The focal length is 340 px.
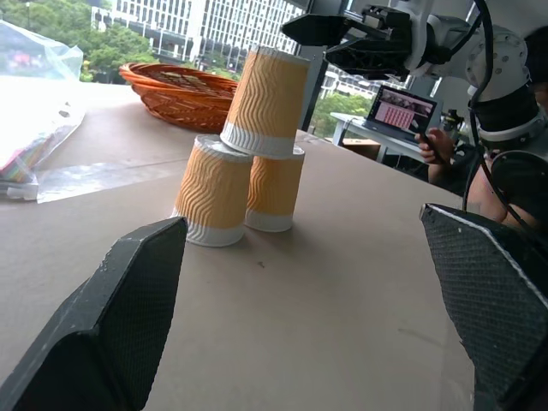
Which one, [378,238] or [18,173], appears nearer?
[18,173]

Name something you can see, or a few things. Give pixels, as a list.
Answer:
- laptop (398, 110)

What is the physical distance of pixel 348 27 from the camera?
0.351 meters

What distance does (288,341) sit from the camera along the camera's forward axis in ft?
0.746

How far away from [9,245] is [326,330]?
236 millimetres

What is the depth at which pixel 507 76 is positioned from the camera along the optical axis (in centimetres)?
34.8

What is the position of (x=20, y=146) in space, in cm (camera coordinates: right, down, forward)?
(-23.1, -5.6, 30.2)

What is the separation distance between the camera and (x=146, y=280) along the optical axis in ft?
0.237

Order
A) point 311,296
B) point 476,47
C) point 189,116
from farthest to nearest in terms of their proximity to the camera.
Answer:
point 189,116
point 476,47
point 311,296

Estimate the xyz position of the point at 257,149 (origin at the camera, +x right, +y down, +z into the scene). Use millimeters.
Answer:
(-16, -52, 297)

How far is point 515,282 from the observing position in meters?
0.063

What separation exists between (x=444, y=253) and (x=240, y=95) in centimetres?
24.7

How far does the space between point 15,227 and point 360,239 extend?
33.4cm

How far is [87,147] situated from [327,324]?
35.7 cm

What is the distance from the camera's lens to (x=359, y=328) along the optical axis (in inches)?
10.14

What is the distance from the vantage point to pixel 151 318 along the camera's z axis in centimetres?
7.3

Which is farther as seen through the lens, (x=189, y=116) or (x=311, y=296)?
(x=189, y=116)

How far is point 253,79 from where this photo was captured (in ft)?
0.941
